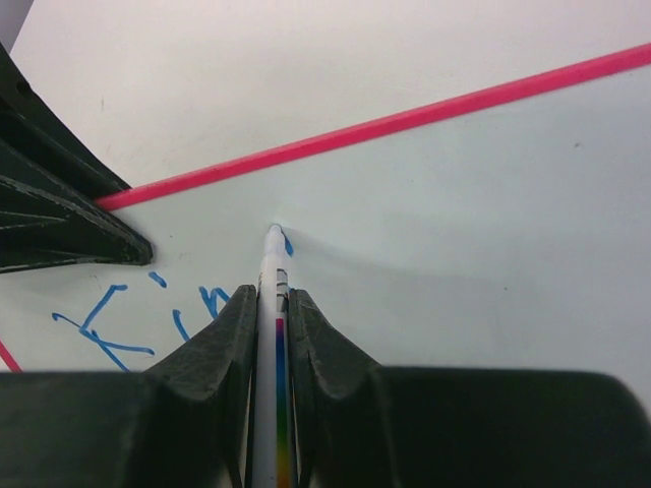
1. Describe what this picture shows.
A black gripper holds a white marker with its tip against a white surface that has blue handwritten strokes and a pinkish-red strip across it, while another dark gripper-like object reaches in from the left.
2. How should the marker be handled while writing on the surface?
Grip it firmly and press lightly.
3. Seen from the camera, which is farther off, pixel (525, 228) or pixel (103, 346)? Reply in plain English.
It's pixel (103, 346).
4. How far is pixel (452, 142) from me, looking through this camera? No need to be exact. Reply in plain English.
Roughly 163 millimetres from the viewpoint.
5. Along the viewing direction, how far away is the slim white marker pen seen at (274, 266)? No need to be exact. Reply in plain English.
Close to 152 millimetres.
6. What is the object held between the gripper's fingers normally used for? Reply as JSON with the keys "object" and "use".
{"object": "marker pen", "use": "writing or drawing"}
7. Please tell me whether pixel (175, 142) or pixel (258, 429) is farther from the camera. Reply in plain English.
The farther one is pixel (175, 142).
